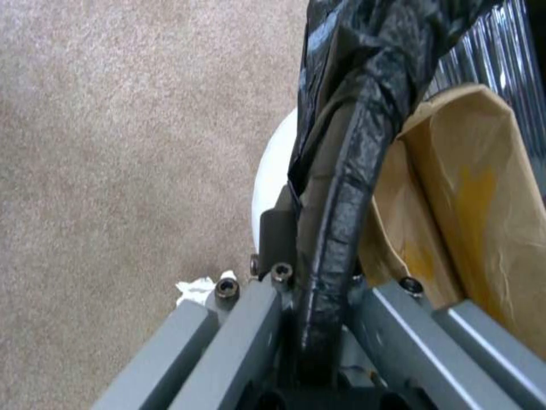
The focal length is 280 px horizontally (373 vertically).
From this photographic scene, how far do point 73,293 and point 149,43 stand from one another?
29.9 centimetres

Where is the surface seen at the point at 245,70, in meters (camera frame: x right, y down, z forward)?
(-0.048, -0.178, 0.490)

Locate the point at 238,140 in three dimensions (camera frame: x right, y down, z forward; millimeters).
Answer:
(-56, -79, 454)

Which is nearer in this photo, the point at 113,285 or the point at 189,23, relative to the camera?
the point at 113,285

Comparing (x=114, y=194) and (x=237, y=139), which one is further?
(x=237, y=139)

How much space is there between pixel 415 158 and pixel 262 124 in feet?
1.182

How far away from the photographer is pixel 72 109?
383mm

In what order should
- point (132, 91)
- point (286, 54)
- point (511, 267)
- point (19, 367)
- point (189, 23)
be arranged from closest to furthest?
point (511, 267) → point (19, 367) → point (132, 91) → point (189, 23) → point (286, 54)

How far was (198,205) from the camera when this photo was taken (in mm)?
409

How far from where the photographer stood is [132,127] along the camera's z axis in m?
0.404

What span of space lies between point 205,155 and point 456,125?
365 mm

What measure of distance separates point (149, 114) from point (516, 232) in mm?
432

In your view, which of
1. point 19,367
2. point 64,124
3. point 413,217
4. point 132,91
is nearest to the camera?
point 413,217

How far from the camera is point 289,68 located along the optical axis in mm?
524

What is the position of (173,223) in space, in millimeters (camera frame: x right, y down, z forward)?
(-139, 19, 391)

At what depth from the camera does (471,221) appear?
12.1 centimetres

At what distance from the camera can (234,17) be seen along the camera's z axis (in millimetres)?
510

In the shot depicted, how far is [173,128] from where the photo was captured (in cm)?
42.4

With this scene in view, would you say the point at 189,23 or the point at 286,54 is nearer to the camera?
the point at 189,23

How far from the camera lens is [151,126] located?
41.3 cm

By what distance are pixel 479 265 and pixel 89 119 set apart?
451mm

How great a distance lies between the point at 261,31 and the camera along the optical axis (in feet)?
1.714

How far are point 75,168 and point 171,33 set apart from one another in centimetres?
22.1
